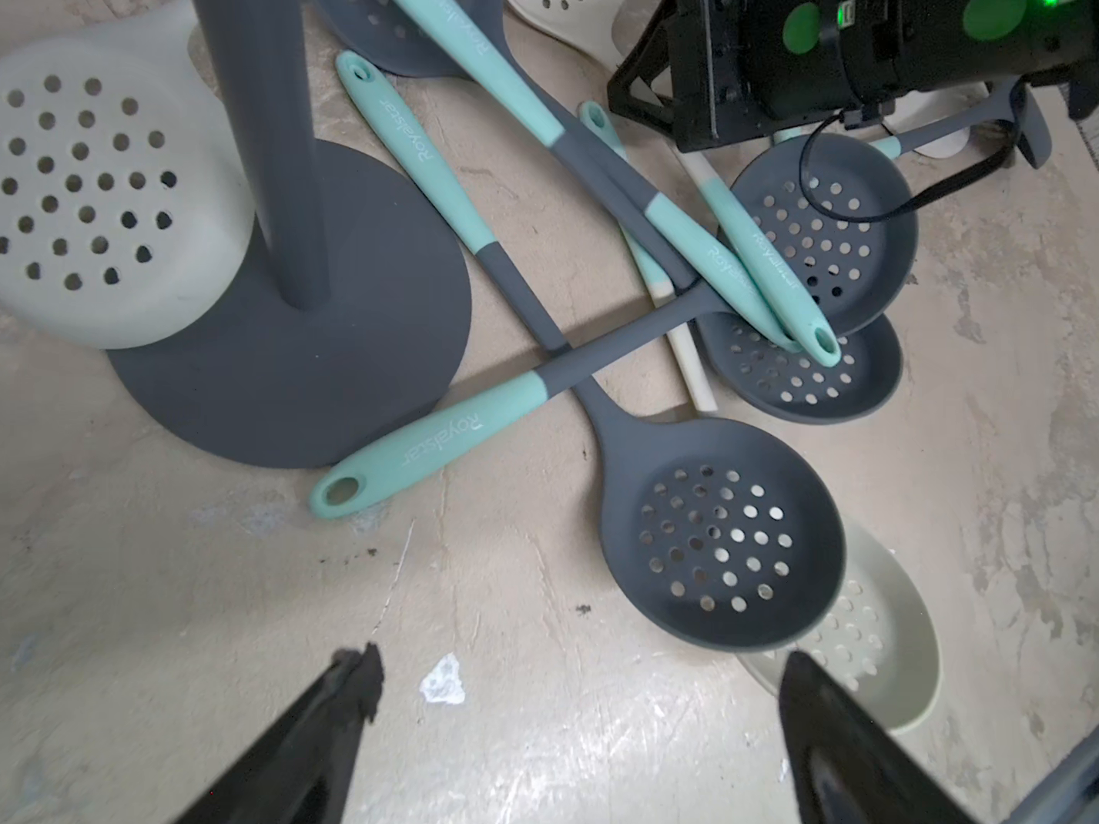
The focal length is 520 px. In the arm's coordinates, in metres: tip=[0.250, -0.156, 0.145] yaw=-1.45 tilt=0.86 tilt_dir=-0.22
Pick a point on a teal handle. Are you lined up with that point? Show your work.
Teal handle: at (409, 453)
Where the gripper would land if lowered straight down: (462, 616)
Gap right in the image ≈ -0.027 m
Gap up in the image ≈ 0.057 m
Image right, in the arm's axes = (cos(yaw), sin(yaw)) = (cos(-1.45), sin(-1.45)) = (0.121, -0.993)
Image up, in the arm's axes = (-sin(yaw), cos(yaw)) = (0.993, 0.121)
Move = gap right × image right + gap up × image up = -0.027 × (0.121, -0.993) + 0.057 × (0.993, 0.121) = (0.053, 0.034) m
New position = tip + move = (0.250, -0.156) + (0.053, 0.034) = (0.303, -0.122) m
Length of the move = √(0.053² + 0.034²) = 0.063 m
Lined up (within 0.02 m)? 0.063 ≥ 0.02, so no
